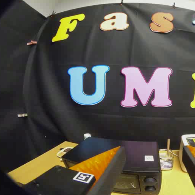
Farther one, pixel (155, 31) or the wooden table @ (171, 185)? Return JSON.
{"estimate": "pixel (155, 31)"}
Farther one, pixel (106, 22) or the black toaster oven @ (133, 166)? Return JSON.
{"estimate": "pixel (106, 22)"}
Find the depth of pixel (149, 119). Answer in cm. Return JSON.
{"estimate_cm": 78.1}
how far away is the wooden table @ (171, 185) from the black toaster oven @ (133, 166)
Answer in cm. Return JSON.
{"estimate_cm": 24.9}
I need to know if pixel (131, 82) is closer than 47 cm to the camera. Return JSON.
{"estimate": false}
